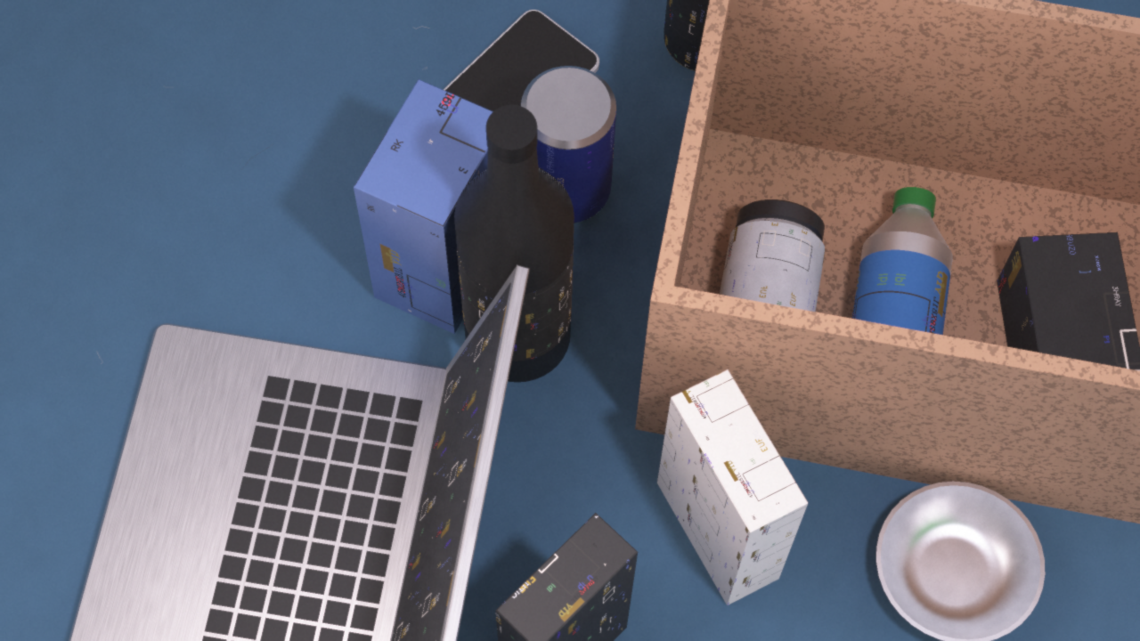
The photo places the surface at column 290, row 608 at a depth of 1.32 m.
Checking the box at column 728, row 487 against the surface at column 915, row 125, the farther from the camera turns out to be the surface at column 915, row 125.
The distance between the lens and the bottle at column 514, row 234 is 1.21 m.
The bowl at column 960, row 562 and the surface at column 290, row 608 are 0.46 m apart.
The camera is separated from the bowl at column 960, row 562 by 1.35 m.
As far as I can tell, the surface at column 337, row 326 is 1.42 m from the camera.
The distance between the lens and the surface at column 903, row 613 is 1.31 m.
